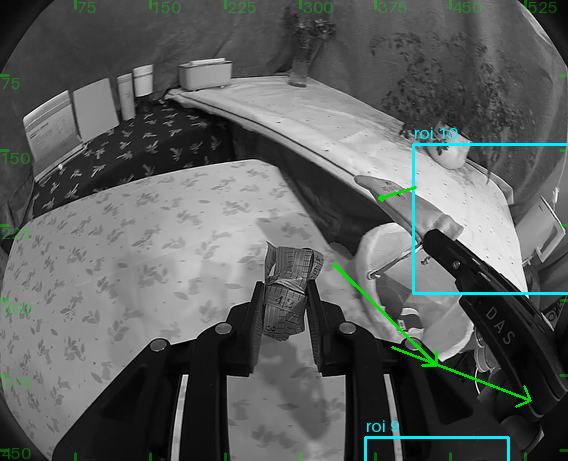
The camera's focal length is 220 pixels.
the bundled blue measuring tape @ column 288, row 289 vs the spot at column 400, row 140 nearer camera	the bundled blue measuring tape @ column 288, row 289
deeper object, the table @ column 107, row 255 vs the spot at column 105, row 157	the spot at column 105, row 157
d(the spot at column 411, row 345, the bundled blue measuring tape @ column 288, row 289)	6 centimeters
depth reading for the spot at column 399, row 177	43 centimeters
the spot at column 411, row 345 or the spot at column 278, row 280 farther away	the spot at column 278, row 280
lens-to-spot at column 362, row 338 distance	7 centimeters
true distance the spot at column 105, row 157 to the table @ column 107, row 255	40 centimeters
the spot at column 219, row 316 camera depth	23 centimeters
